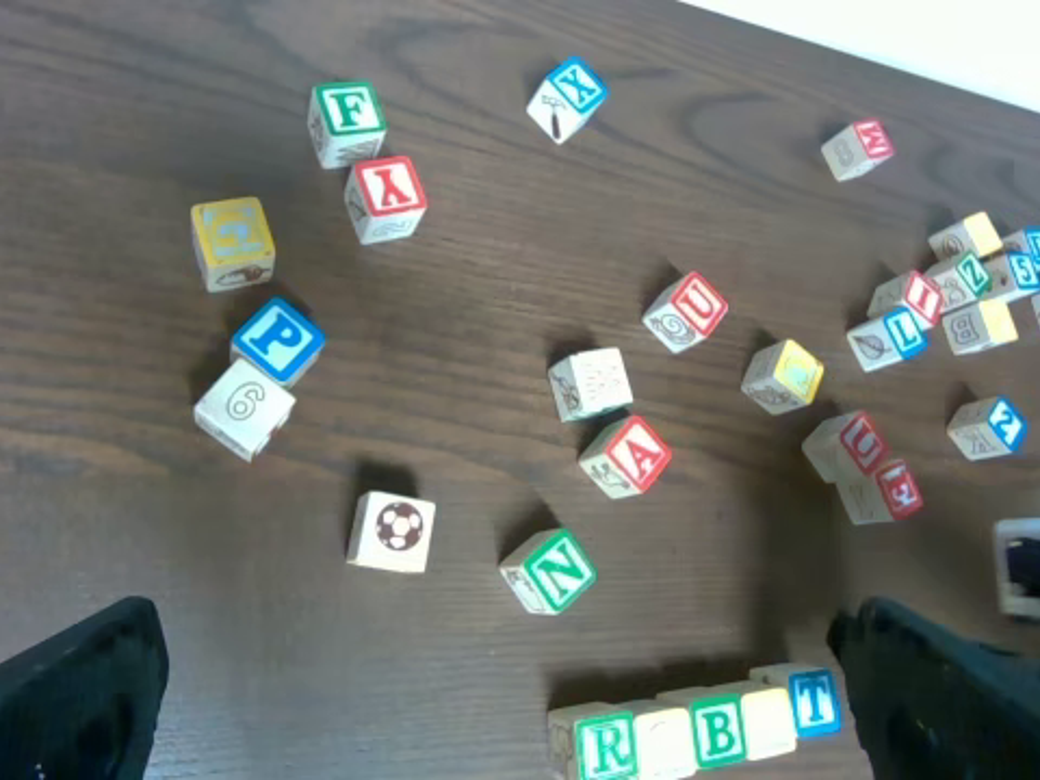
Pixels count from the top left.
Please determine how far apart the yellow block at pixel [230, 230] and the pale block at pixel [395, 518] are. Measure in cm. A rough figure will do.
15

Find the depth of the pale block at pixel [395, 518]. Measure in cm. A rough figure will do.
30

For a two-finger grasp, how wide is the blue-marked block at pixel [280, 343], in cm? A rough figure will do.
3

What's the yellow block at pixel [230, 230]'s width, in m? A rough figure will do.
0.03

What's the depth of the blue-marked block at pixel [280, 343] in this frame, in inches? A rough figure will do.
12

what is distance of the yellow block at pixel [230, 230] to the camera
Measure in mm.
311

